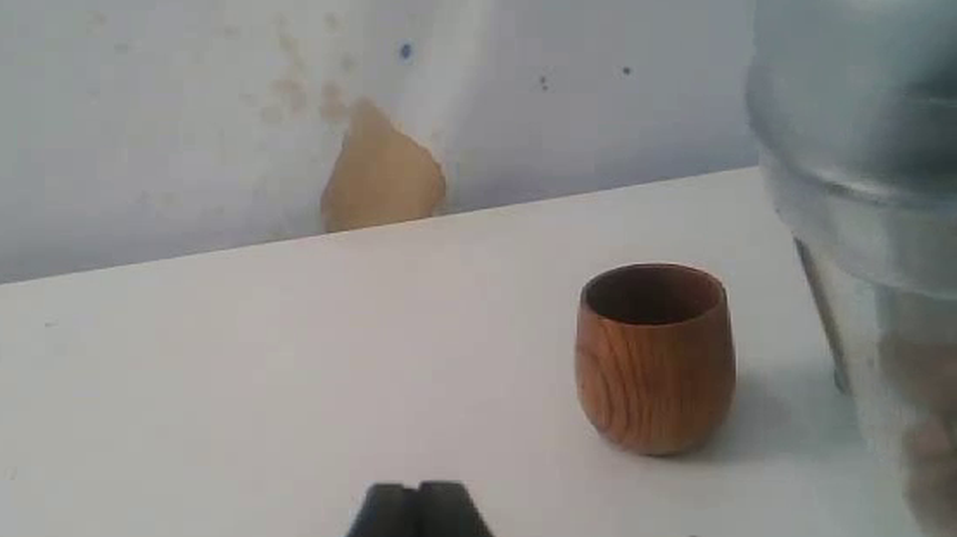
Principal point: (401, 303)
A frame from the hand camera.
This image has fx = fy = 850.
- Could you estimate the x, y, z coordinates of the tan stain relative to the camera? I'd like them in inches, and the axes are x right, y down, z forward.
= (-0.6, -4.6, 29.4)
- Can you work out the 3D position of the brown wooden cup relative to the camera? Please use x right, y down, z forward and give the numbers in inches.
= (4.4, 1.0, 14.9)
